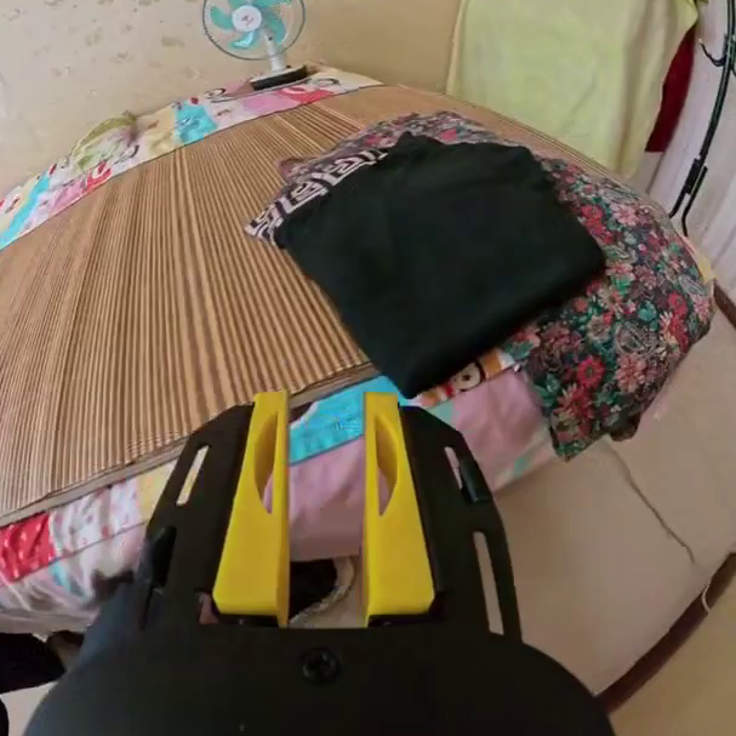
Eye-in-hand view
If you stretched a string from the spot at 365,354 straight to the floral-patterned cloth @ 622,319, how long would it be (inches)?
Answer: ~10.1 inches
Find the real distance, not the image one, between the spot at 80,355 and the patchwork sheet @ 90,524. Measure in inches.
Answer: ~9.5 inches
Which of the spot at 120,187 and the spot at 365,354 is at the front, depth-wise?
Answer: the spot at 365,354
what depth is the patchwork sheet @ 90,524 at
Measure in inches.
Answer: ~9.3 inches
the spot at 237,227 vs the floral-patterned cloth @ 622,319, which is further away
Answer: the spot at 237,227
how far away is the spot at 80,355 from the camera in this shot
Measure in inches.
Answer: ~14.0 inches
